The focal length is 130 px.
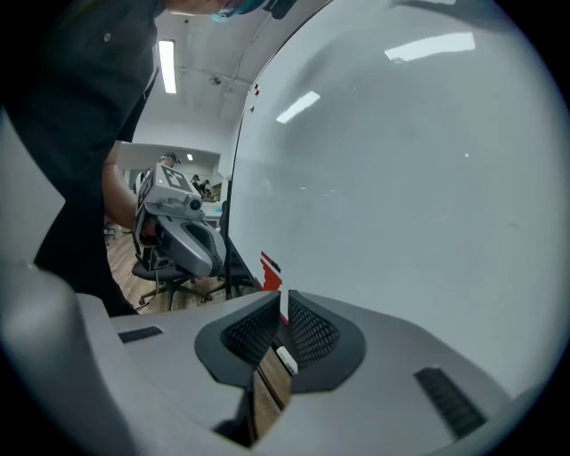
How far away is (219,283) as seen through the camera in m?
2.077

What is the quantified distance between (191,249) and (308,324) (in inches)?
5.47

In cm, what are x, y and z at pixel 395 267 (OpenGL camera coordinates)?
(12.0, -4.5, -12.0)

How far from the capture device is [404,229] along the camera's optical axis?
11.5 cm

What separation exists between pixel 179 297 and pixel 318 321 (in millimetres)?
2355

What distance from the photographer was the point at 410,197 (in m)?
0.109

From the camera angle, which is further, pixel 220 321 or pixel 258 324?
pixel 258 324

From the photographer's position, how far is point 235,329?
0.200 ft

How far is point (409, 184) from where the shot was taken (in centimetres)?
10.9

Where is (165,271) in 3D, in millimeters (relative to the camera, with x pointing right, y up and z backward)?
(-1198, -445, -1043)

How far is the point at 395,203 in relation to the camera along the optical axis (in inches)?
4.82

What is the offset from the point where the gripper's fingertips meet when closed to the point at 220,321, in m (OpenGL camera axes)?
(-0.027, 0.004, 0.049)

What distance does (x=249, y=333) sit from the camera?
0.071 metres

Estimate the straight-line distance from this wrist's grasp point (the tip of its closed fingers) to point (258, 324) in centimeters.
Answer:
3.3

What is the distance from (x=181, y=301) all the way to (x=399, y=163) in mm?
2391

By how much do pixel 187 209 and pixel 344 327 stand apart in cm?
24.5

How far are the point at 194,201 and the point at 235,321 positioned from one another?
209 millimetres

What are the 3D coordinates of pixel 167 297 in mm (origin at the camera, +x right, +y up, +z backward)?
(-1519, -912, -1293)

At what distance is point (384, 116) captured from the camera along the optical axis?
0.119 m

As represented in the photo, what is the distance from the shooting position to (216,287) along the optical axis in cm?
193.6

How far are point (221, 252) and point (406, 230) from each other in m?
0.217
